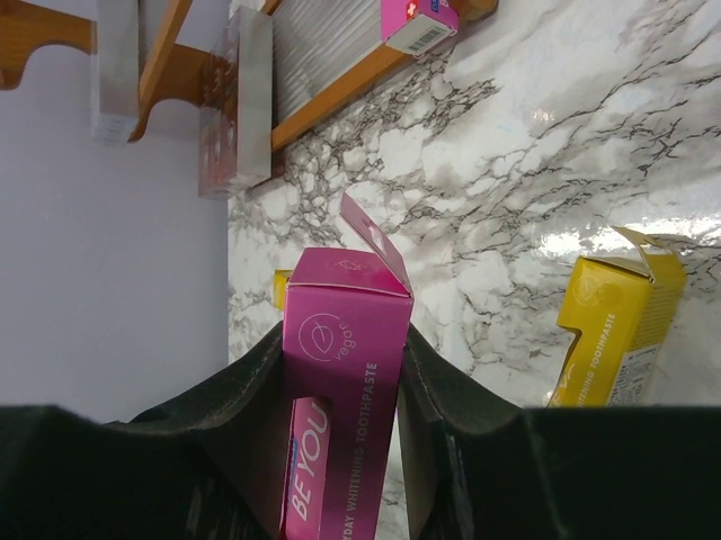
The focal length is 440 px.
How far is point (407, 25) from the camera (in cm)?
26.1
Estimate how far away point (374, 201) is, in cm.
38.5
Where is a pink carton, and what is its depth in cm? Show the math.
Position in the image: (414, 25)
Opposite edges: (381, 27), (457, 27)
Apparent span = 457 − 381 = 76 px
Real span ≈ 4.7 cm
Depth = focal length × real span / apparent span = 440 × 4.7 / 76 = 27.2 cm
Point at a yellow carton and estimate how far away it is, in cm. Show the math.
Position in the image: (620, 303)
Opposite edges: (561, 307), (661, 341)
Apparent span = √((661 − 561)² + (341 − 307)²) = 106 px
Real span ≈ 4.5 cm
Depth = focal length × real span / apparent span = 440 × 4.5 / 106 = 18.7 cm
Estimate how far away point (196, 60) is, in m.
0.630
